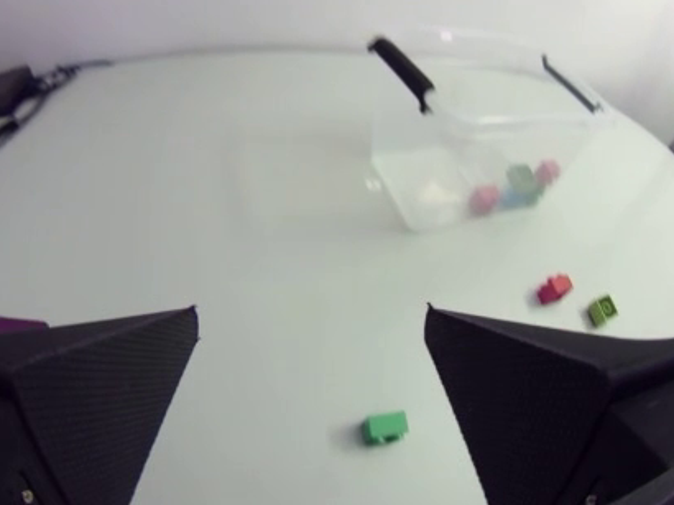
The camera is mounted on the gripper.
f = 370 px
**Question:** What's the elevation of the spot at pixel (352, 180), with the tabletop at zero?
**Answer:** Around 0 mm.

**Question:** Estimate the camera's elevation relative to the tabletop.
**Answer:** Around 331 mm.

